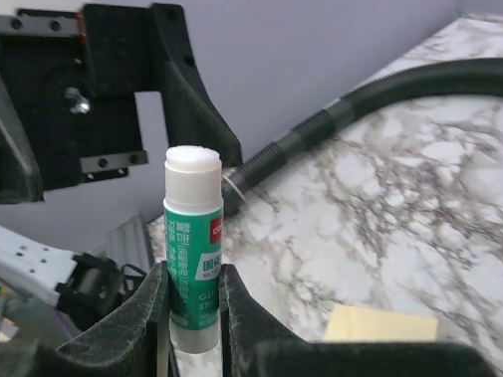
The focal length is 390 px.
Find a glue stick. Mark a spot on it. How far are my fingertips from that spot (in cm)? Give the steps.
Where the fingertips would meet: pixel (200, 272), depth ~ 14.9 cm
Glue stick: pixel (194, 204), depth ~ 11.8 cm
Forward = object depth - fingertip depth = 11.8 - 14.9 = -3.1 cm
Right of the fingertips ~ -0.1 cm
Down from the fingertips ~ -2.5 cm
Distance = sqrt(forward**2 + right**2 + down**2) = sqrt((-3.1)**2 + (-0.1)**2 + (-2.5)**2) = 4.0 cm
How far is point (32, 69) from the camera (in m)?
0.218
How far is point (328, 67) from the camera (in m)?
0.754
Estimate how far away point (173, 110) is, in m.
0.228
